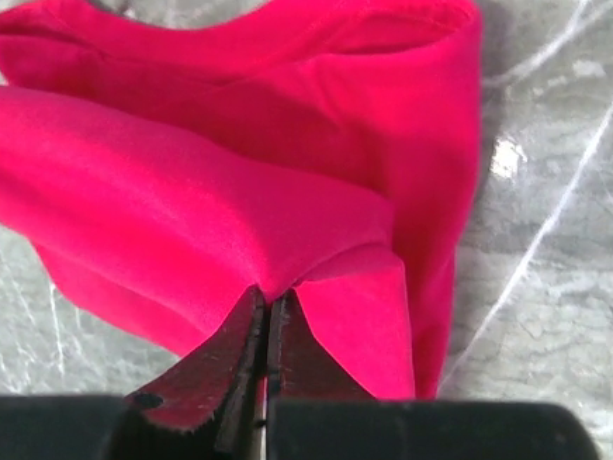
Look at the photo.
1. If I'm looking through this camera, how far away is pixel (459, 287)? No need to be exact.
About 0.24 metres.
2. What's the range from the camera to pixel (409, 116)? No need to be exact.
About 0.20 metres.
3. How far off is pixel (205, 346) from whoever took this picture? No need to be exact.
About 0.10 metres.
4. i need the depth for pixel (408, 182)
No need to be exact.
About 0.21 metres.
5. How much is the distance from pixel (205, 346) to pixel (186, 283)? No need to be exact.
About 0.08 metres.
6. How far away does pixel (295, 11) sit from the point where this was shot? No need to be exact.
About 0.21 metres.
7. what is distance between pixel (408, 182) and pixel (459, 287)
No need to be exact.
About 0.05 metres.
